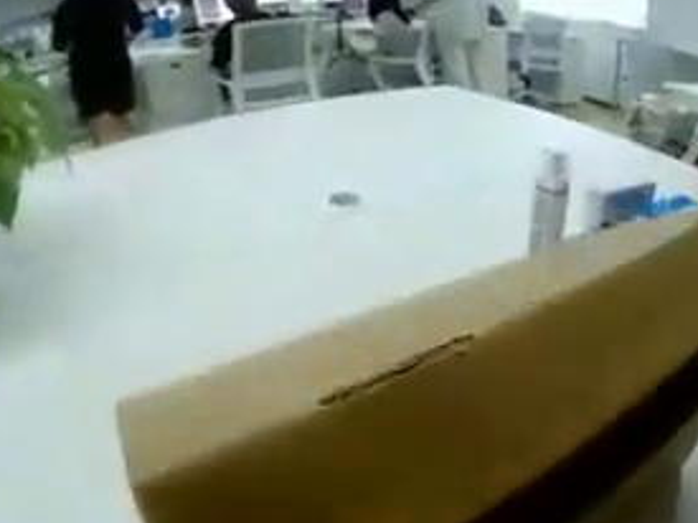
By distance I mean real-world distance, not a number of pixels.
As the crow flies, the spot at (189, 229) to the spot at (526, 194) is 0.432 m.
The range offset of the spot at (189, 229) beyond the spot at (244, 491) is 0.515 m.
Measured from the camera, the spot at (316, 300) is 0.462 m away.
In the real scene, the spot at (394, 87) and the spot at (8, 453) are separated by 3.316 m, point to point.
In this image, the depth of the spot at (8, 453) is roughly 0.297 m.
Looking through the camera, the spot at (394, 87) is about 3.322 m away.
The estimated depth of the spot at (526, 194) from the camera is 0.685 m.
